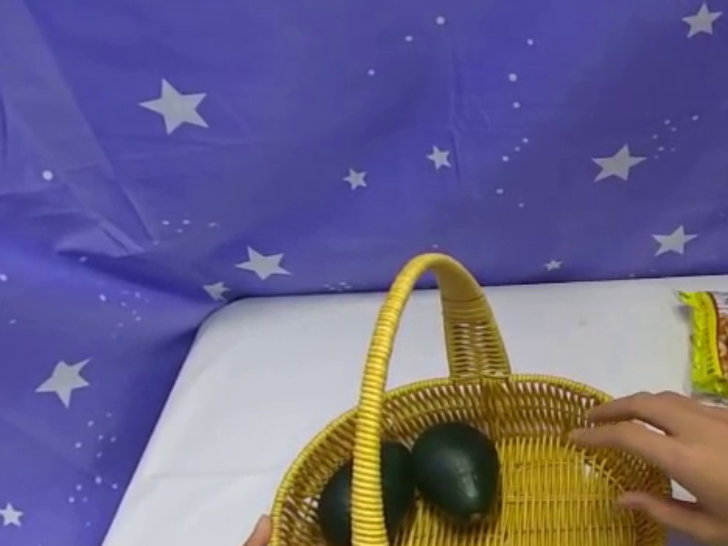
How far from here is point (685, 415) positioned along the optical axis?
0.379 m

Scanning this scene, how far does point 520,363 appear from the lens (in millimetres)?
693

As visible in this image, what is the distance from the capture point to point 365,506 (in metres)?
0.315

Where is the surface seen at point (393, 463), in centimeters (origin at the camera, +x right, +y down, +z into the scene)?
(2.0, 15.7, 55.5)

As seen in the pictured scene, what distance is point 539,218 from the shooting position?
2.153 feet

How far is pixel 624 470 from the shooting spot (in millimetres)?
531

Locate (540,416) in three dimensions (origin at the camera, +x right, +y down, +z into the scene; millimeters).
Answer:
(134, 126, 563)

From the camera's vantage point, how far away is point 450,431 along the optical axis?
552mm

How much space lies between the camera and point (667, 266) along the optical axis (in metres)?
0.699

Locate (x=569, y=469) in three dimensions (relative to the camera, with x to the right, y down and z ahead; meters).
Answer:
(0.155, 0.172, 0.550)

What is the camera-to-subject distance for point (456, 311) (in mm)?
511

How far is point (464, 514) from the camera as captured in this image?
51.4 cm
